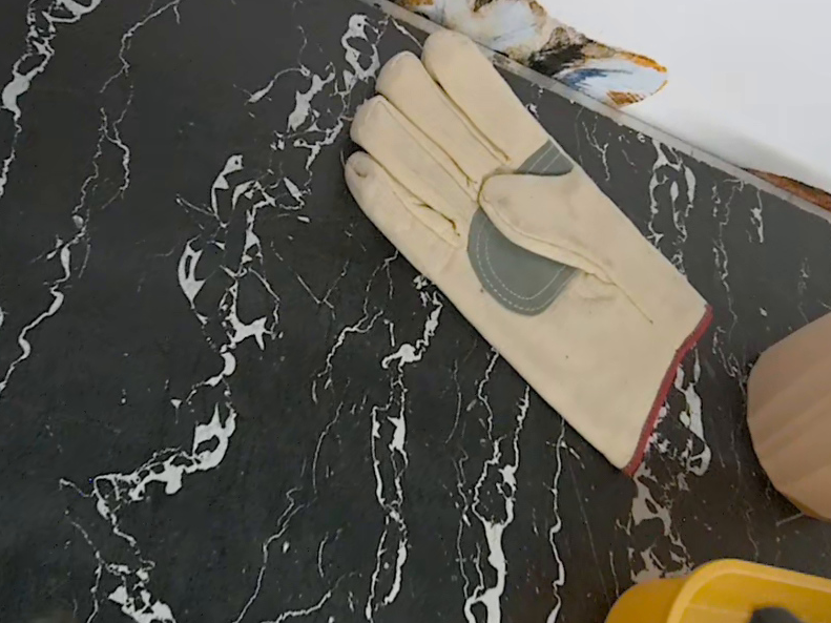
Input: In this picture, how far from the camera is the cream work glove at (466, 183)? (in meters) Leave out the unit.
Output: 0.410
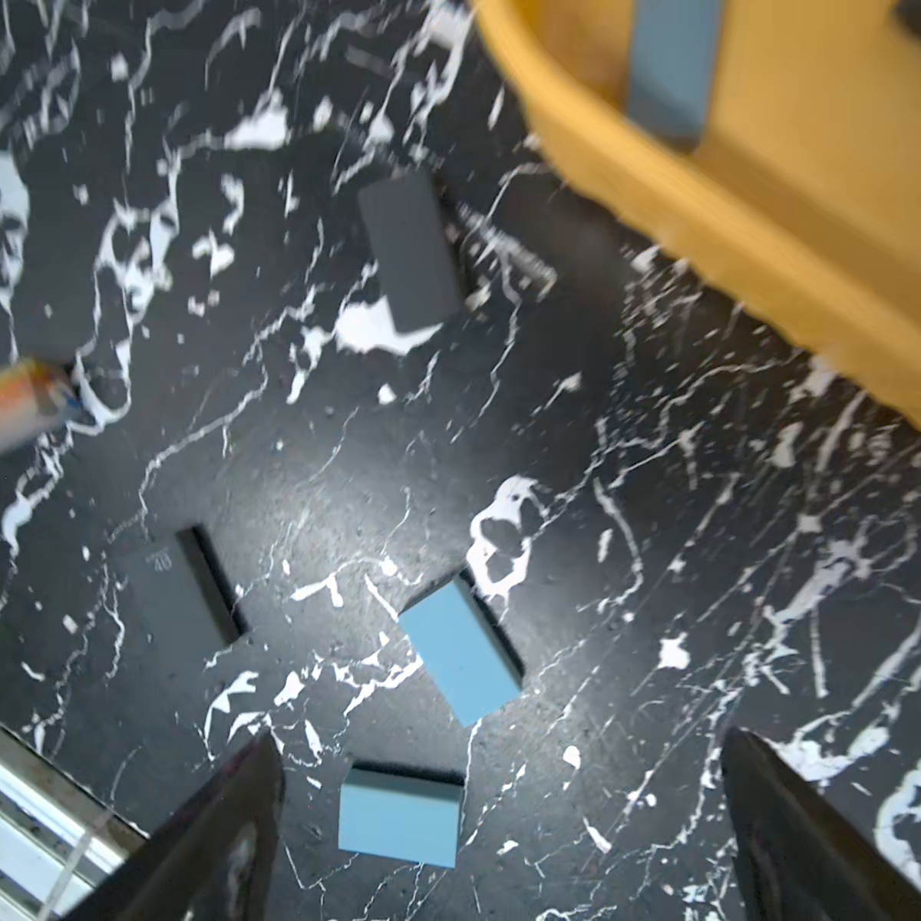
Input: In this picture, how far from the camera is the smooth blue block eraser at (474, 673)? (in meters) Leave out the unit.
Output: 0.177
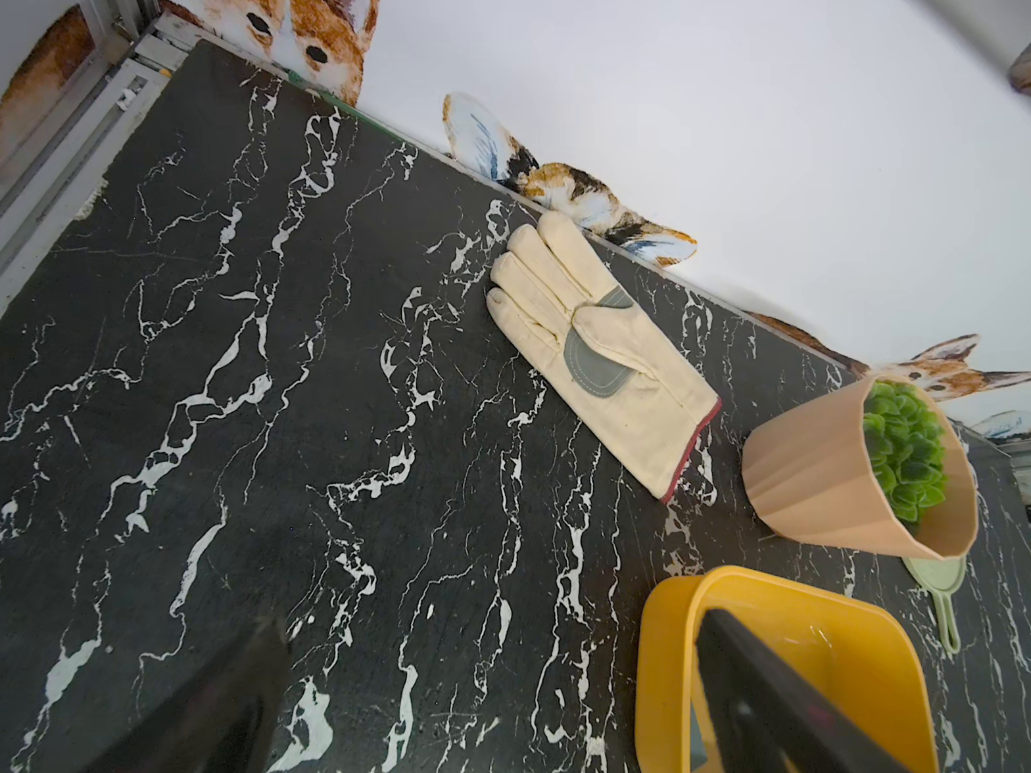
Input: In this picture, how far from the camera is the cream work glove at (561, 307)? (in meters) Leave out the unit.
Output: 0.394
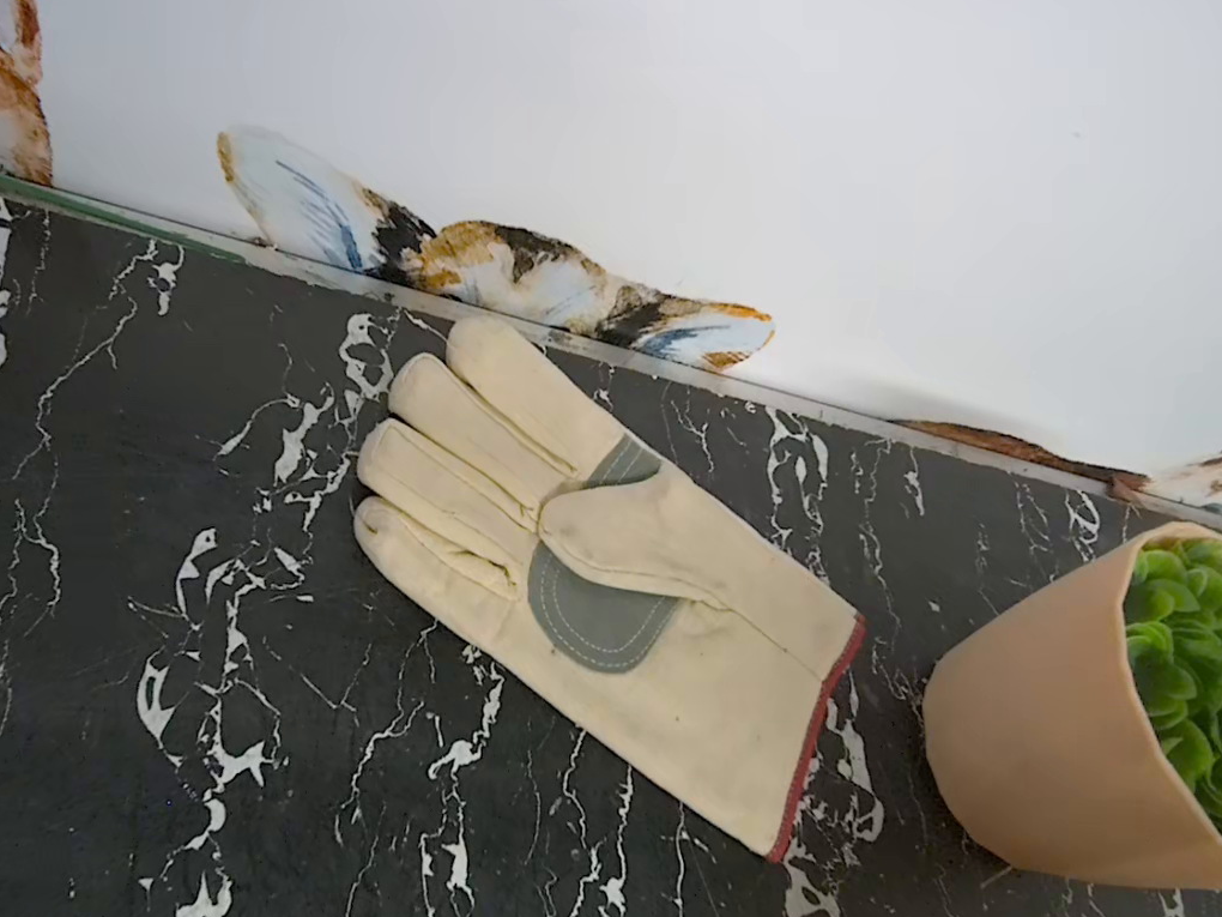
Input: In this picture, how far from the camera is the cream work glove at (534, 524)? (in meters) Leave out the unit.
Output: 0.360
